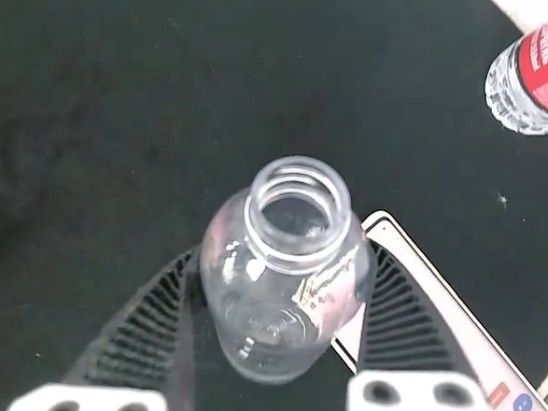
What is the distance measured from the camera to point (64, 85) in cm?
24.3

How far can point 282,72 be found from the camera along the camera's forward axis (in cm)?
26.6

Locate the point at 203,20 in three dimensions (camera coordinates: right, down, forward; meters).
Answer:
(-0.044, -0.116, 0.264)

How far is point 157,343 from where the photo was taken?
0.315 ft

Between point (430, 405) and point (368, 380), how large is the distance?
0.011 m

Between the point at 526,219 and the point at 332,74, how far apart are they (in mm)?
158

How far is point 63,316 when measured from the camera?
0.223 m

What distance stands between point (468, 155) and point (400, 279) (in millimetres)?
198

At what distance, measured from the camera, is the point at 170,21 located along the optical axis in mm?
260

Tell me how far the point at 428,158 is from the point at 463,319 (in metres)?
0.102

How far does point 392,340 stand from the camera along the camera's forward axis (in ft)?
0.314

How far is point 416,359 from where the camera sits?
0.293ft

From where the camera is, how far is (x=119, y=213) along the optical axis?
0.773ft

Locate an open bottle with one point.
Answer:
(280, 302)

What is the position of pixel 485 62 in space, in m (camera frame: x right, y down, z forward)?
(0.147, -0.099, 0.293)
